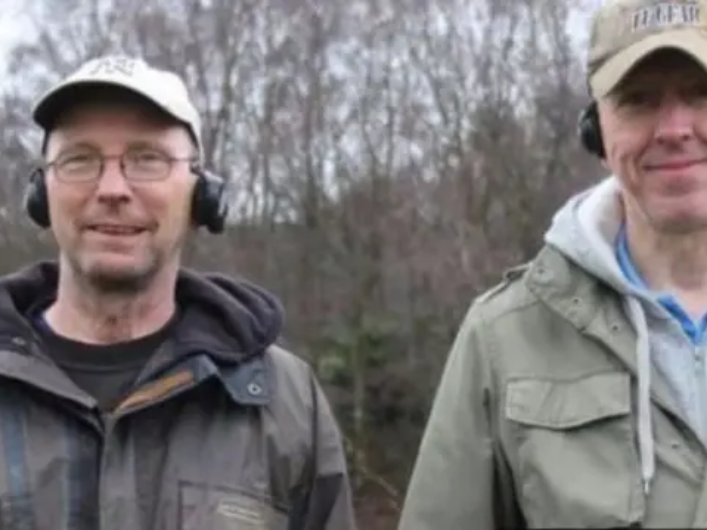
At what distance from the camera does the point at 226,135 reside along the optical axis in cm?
2528

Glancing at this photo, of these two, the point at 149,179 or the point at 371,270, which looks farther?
the point at 371,270

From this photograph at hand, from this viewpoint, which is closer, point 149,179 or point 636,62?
point 636,62

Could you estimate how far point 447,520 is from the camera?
12.0ft

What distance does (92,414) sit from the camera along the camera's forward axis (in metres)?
3.93

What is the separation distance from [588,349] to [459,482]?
1.41 feet

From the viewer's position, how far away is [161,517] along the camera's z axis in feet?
12.9

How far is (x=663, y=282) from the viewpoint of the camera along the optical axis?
3571 millimetres

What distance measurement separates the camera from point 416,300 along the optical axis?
2464 centimetres

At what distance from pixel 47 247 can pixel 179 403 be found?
17002mm

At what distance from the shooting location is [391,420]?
24.9m

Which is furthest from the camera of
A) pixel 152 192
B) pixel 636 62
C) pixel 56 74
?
pixel 56 74

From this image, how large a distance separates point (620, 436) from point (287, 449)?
3.33 ft

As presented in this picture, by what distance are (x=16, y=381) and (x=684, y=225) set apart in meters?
1.69

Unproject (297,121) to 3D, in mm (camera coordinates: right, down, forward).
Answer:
(-934, -2386, 26205)

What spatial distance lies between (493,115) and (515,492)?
2163 centimetres

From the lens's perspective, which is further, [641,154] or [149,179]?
[149,179]

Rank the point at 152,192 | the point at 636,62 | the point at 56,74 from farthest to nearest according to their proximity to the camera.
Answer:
the point at 56,74, the point at 152,192, the point at 636,62

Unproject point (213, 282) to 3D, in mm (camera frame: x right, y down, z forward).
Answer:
(-386, 49, 4332)

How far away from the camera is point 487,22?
85.1 feet

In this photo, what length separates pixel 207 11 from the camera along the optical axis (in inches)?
1038

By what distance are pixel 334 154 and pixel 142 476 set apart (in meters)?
22.6

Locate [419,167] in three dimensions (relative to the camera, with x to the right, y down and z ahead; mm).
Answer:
(1075, -1577, 25403)
